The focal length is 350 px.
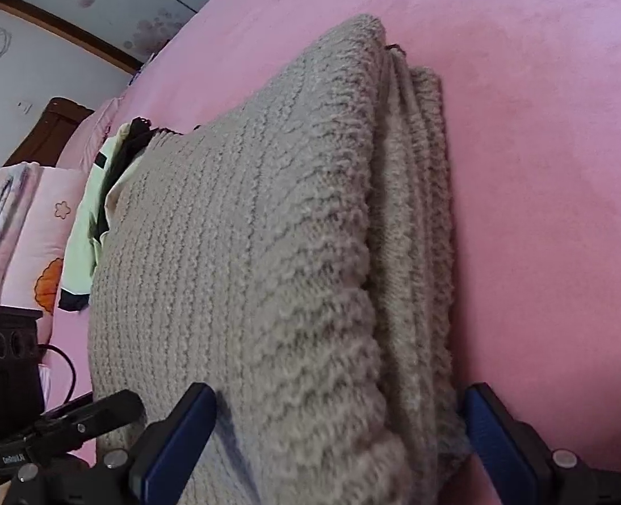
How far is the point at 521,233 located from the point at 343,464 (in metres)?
0.09

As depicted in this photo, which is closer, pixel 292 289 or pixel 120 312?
pixel 292 289

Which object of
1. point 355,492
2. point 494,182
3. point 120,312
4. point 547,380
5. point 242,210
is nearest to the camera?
point 355,492

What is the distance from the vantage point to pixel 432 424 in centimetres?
8.0

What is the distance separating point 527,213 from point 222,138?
159 millimetres

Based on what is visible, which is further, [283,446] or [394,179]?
[394,179]

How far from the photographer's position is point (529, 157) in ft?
0.35

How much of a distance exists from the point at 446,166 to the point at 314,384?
0.334 ft

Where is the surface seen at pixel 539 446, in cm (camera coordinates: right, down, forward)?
(5.7, 4.7, 6.3)

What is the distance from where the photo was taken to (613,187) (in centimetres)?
8.2

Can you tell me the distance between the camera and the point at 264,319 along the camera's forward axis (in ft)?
0.29

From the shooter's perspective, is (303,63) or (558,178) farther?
(303,63)

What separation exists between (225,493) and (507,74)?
0.741ft

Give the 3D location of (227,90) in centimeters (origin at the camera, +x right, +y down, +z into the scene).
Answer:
(-9.6, -18.5, 35.8)

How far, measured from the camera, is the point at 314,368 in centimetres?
7.3

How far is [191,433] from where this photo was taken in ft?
0.30

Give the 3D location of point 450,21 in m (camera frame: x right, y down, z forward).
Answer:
(0.078, -0.141, 0.162)

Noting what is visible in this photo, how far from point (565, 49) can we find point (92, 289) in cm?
31.4

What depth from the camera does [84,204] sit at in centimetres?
58.1

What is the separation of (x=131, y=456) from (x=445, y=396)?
0.09 meters

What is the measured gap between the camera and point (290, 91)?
149 millimetres

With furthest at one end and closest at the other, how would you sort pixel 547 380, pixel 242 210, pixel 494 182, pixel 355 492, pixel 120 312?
1. pixel 120 312
2. pixel 242 210
3. pixel 494 182
4. pixel 547 380
5. pixel 355 492

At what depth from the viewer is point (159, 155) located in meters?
0.25
